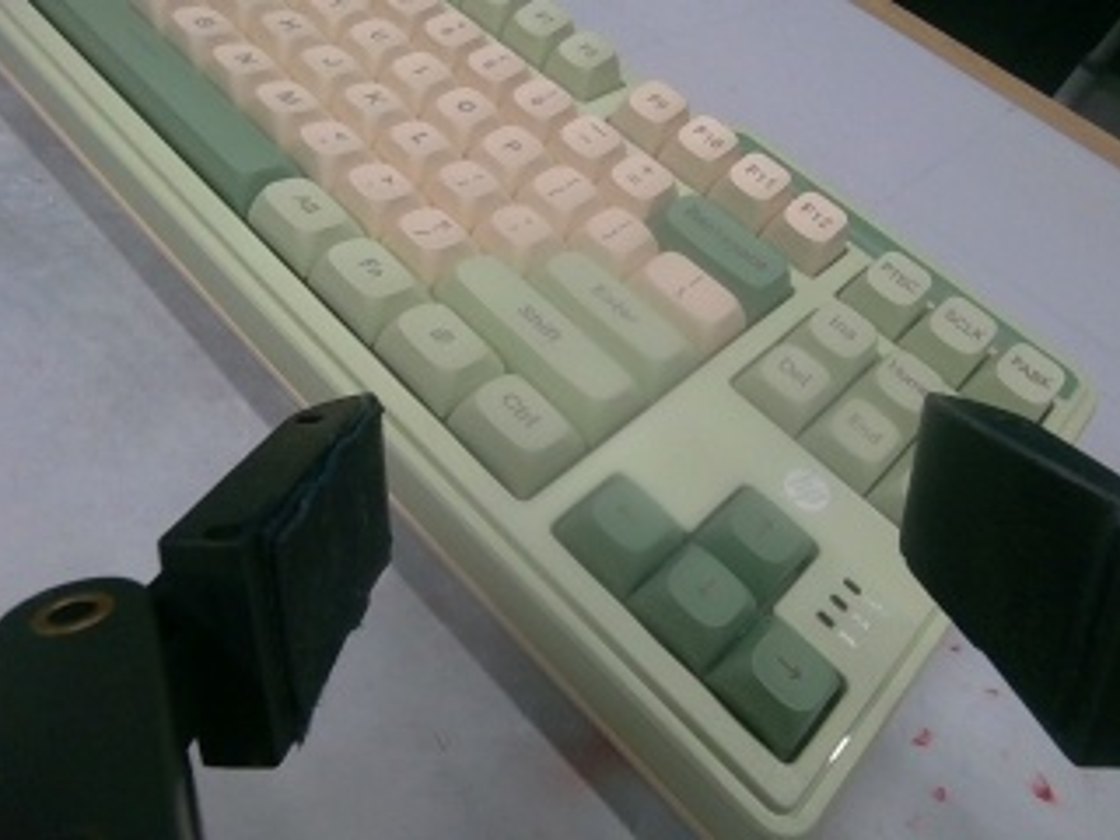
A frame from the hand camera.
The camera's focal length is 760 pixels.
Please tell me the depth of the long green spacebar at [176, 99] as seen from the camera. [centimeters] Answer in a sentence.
The depth at the long green spacebar at [176, 99] is 18.1 centimeters.

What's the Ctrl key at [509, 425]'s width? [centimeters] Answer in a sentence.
The Ctrl key at [509, 425] is approximately 2.2 centimeters in width.

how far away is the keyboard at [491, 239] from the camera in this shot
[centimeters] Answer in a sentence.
The depth of the keyboard at [491, 239] is 17.8 centimeters.

